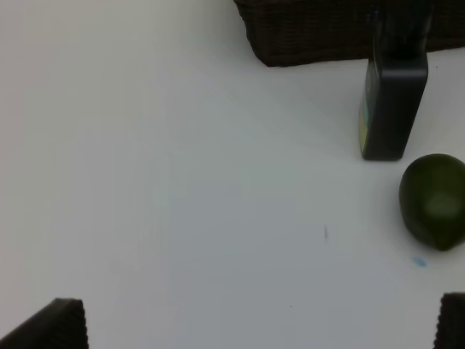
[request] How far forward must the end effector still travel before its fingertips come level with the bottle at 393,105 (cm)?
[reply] Approx. 27.8 centimetres.
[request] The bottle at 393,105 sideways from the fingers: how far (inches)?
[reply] 4.2 inches right, approximately.
